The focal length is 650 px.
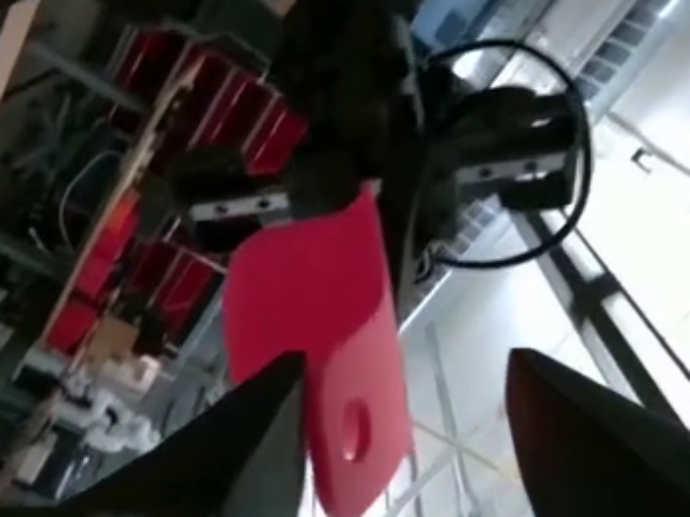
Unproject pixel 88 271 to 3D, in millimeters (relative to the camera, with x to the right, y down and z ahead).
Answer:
(-1316, 67, 3279)

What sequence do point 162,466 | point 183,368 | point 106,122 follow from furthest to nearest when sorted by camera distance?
1. point 183,368
2. point 106,122
3. point 162,466

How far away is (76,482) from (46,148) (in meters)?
1.897

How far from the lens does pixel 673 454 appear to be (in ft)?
0.222

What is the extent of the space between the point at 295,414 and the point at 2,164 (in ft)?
12.712

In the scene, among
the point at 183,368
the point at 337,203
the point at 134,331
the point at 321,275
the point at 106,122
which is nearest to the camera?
the point at 321,275

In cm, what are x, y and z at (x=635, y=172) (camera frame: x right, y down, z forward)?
(164.0, -48.8, 362.8)

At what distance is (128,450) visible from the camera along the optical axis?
3.536 m

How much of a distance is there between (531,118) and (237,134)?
3.950 m

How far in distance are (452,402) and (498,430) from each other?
515 millimetres

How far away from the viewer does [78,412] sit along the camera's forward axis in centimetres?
335.3

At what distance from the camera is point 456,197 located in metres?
0.282

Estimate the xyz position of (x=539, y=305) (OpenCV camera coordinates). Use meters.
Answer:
(1.086, 0.262, 3.585)

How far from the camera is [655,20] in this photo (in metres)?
3.762

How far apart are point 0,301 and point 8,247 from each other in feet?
1.641

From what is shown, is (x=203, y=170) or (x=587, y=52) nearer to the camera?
(x=203, y=170)

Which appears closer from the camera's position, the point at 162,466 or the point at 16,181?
the point at 162,466

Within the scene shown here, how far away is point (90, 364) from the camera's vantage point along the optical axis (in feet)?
12.154

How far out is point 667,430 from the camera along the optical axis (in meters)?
0.074

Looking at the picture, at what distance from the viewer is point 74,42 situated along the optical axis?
3430mm

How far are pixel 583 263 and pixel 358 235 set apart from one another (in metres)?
2.284

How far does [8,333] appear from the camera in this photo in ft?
12.015

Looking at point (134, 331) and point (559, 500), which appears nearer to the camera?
point (559, 500)
